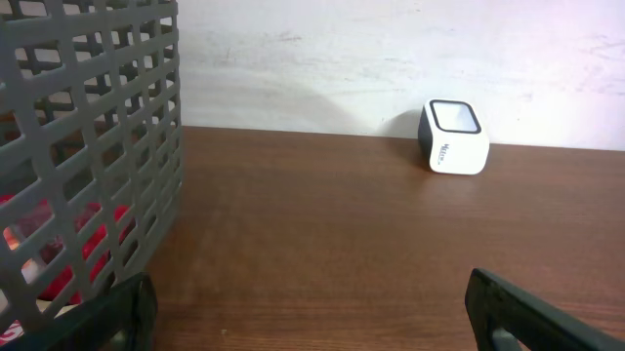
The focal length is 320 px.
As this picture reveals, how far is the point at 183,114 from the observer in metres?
0.62

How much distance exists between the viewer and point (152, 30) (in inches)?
9.45

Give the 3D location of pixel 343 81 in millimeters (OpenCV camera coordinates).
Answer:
(55, -175, 583)

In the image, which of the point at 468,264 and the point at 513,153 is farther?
the point at 513,153

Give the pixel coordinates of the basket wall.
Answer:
(88, 146)

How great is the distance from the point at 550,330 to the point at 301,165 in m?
0.45

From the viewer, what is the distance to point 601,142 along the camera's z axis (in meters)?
0.64

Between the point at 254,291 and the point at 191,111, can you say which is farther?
the point at 191,111

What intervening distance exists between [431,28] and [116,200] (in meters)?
0.54

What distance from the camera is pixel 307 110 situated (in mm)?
612

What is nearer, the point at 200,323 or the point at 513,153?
the point at 200,323

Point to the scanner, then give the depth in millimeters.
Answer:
(454, 136), 488 millimeters

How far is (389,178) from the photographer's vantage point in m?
0.49

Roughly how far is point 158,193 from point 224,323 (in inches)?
5.12

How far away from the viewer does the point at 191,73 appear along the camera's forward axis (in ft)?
1.89

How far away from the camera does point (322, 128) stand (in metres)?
0.63

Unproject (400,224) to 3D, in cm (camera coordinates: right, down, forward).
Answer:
(10.9, 6.1, 39.6)

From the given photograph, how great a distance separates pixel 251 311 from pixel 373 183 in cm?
26.7

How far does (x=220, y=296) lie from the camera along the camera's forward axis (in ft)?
0.94
